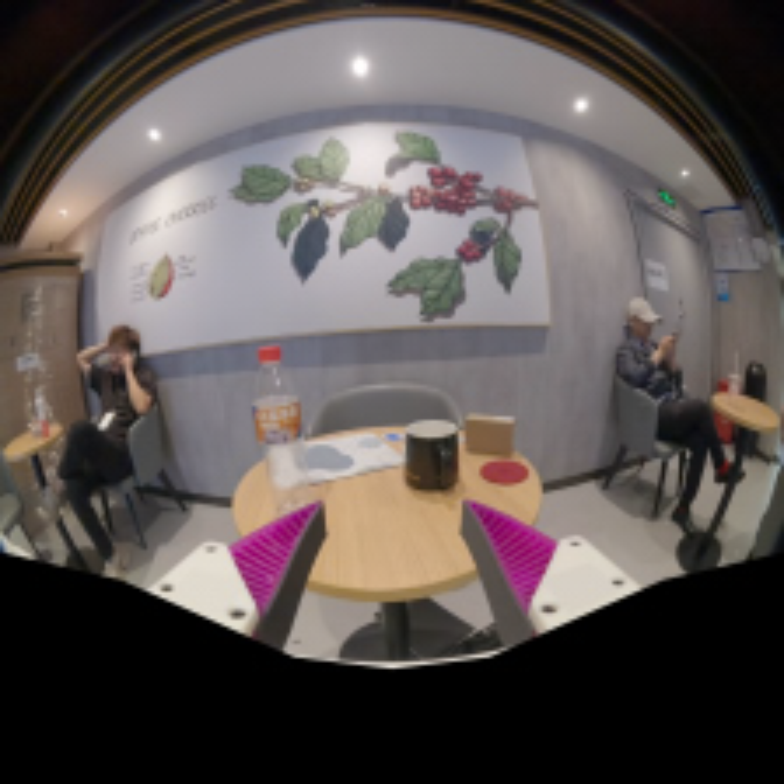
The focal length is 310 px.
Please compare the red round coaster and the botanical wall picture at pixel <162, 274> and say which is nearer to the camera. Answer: the red round coaster
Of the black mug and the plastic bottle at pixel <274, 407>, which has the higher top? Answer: the plastic bottle
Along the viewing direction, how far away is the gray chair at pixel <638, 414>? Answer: 123.4 cm
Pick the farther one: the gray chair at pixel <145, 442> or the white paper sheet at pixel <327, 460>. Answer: the gray chair
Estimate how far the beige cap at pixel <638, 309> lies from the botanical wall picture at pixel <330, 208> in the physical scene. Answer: 190.7 cm
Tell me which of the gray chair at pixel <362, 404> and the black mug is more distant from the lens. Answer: the gray chair
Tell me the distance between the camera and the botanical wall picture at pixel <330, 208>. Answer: 131.9 cm
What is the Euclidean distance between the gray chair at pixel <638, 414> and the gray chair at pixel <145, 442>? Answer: 267.1 cm
